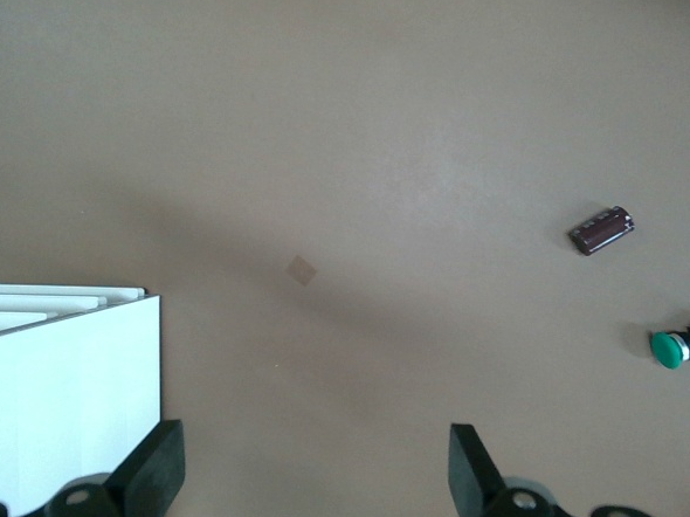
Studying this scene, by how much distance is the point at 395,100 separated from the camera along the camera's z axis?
0.49 m

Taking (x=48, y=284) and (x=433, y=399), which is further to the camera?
(x=48, y=284)

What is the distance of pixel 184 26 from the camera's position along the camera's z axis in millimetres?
508

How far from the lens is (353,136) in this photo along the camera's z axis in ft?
1.62

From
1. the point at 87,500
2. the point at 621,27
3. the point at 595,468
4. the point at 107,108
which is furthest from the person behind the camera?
the point at 107,108

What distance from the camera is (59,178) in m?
0.54

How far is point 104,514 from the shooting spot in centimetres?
10.6

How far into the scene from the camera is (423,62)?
1.572ft

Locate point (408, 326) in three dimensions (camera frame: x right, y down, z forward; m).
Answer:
(0.072, 0.077, 0.505)

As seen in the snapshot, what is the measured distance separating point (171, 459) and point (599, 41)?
527mm

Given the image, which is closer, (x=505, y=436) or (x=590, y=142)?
(x=590, y=142)

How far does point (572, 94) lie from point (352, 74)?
0.23 meters

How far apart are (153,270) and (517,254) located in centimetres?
41.5

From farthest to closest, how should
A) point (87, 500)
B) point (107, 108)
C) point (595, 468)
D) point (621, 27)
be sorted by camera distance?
point (107, 108) > point (595, 468) > point (621, 27) > point (87, 500)

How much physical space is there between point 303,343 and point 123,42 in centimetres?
39.9

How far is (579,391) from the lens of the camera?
488 mm

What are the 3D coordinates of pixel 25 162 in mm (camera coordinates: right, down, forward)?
(-383, -116, 544)

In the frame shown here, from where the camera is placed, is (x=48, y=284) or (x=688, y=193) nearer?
(x=688, y=193)

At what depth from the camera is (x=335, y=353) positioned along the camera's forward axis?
518mm

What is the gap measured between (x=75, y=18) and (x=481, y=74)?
1.512 ft

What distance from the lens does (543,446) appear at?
49.8 centimetres

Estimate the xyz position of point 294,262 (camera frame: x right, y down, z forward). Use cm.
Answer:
(-5.7, 0.5, 51.5)

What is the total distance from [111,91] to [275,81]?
194 mm
